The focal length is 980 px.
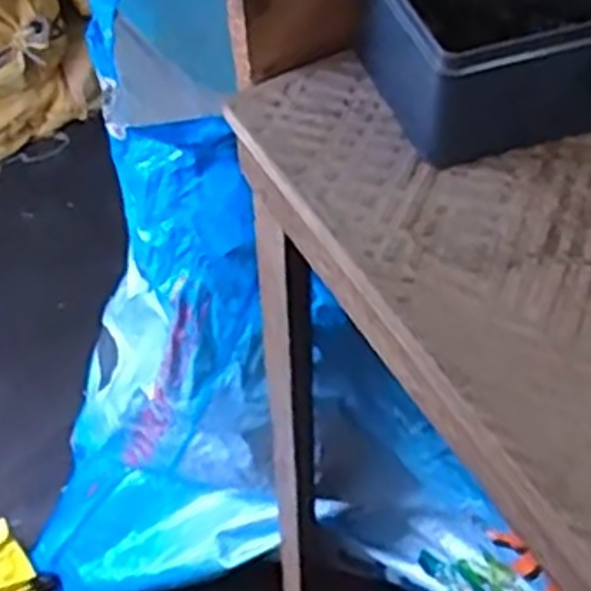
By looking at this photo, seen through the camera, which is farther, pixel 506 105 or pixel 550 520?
pixel 506 105

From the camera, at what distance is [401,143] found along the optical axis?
446mm

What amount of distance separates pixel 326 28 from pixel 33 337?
921 millimetres

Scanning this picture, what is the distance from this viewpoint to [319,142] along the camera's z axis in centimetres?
44.6

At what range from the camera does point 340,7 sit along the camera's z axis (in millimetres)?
468

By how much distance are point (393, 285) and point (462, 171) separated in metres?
0.071

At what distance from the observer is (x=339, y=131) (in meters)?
0.450

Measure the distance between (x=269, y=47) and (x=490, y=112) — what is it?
0.380 ft

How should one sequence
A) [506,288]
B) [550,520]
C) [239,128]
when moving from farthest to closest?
[239,128] > [506,288] > [550,520]

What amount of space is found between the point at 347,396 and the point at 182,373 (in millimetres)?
127

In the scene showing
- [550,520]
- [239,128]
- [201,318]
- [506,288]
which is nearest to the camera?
[550,520]

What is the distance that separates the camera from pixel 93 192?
57.36 inches

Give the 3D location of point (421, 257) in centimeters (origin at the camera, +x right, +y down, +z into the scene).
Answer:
(5.1, -1.6, 40.5)

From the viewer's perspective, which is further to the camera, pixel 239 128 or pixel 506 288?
pixel 239 128

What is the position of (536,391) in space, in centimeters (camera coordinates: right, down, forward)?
(8.6, 3.3, 36.5)

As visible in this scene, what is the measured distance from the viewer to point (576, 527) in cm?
33.9

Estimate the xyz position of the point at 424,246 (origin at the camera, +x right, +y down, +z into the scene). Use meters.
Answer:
(0.053, -0.021, 0.407)

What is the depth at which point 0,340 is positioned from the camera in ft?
4.297

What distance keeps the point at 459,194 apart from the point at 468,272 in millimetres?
43

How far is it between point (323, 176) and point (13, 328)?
0.975 m

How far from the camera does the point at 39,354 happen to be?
1278mm

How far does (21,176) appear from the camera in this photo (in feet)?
4.997
